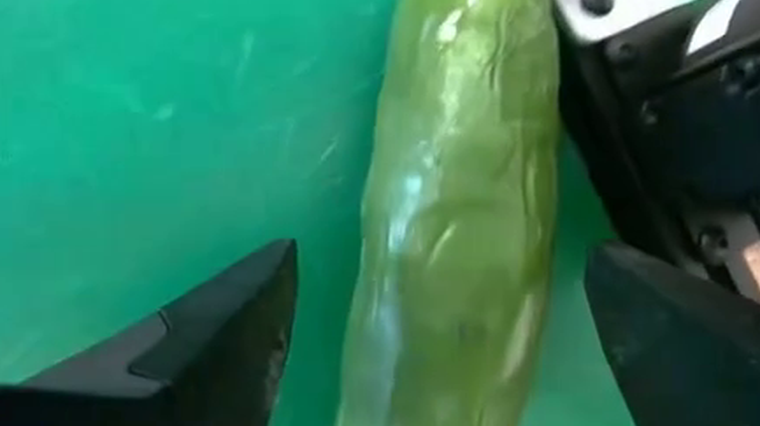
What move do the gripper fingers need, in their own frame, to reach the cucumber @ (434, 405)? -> 0.2 in left, then 1.1 in down, then 0.2 in back.
